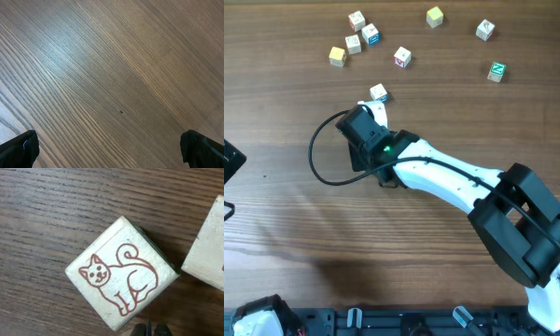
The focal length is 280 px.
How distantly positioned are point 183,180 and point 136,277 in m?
0.055

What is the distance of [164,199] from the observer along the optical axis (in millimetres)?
125

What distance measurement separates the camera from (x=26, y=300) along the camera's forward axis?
0.468 feet

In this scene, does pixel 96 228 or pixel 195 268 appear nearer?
pixel 195 268

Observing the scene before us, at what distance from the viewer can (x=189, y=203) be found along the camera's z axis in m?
0.121

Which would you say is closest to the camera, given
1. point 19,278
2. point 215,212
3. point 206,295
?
point 215,212

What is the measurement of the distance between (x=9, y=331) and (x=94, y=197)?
0.254ft

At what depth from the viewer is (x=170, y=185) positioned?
12.4 centimetres

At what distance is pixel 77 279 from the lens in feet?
0.337

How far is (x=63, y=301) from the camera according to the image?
0.137 m

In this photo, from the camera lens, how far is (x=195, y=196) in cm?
12.1

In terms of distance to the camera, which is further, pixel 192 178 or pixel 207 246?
pixel 192 178

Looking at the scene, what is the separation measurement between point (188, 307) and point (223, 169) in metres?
0.065

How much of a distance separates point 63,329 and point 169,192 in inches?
3.22

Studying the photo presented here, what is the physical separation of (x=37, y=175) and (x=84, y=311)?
7.1 centimetres

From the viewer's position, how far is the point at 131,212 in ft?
0.422

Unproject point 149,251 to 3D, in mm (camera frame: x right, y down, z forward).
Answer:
(13, 0, 96)

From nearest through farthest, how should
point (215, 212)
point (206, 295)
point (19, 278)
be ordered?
1. point (215, 212)
2. point (206, 295)
3. point (19, 278)

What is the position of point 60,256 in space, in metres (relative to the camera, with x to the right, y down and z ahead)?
(-0.024, 0.002, 0.138)

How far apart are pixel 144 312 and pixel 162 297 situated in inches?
0.42

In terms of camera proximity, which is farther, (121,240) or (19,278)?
(19,278)

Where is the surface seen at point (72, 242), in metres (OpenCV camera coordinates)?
(-0.018, -0.005, 0.137)

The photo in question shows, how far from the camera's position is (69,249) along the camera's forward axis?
13.7cm
